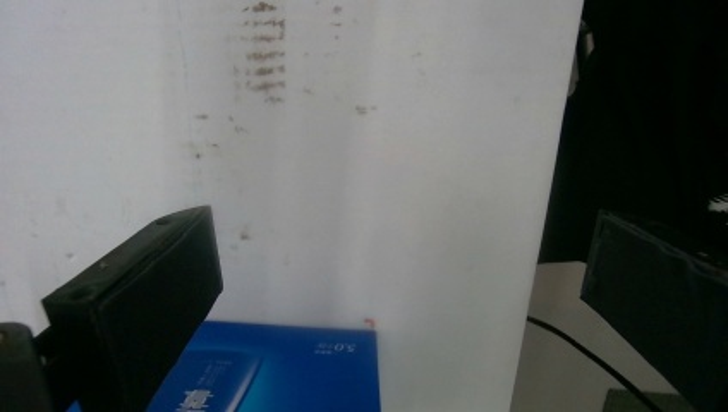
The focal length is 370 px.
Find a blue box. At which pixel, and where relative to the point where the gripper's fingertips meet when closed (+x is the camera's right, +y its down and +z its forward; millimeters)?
(275,378), offset (-74, 118, 158)

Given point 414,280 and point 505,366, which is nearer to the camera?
point 414,280

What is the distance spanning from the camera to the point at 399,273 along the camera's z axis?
330 millimetres

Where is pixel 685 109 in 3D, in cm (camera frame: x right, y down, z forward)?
(31.4, -9.5, 36.1)

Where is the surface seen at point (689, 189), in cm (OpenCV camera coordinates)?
(33.5, -1.7, 38.2)

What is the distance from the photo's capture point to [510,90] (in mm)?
293

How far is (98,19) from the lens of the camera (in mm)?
275

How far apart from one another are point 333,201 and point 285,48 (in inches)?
4.90

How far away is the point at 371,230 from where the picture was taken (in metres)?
0.320

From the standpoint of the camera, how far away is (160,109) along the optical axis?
29.2 cm

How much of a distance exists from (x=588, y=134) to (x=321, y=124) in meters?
0.317

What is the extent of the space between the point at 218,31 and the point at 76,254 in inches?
8.96

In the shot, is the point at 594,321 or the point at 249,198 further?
the point at 594,321

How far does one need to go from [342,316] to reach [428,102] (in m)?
0.201

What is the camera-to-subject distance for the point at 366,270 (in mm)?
329

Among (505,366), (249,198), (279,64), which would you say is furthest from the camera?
(505,366)

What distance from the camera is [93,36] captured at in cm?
27.8

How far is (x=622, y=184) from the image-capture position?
1.380ft
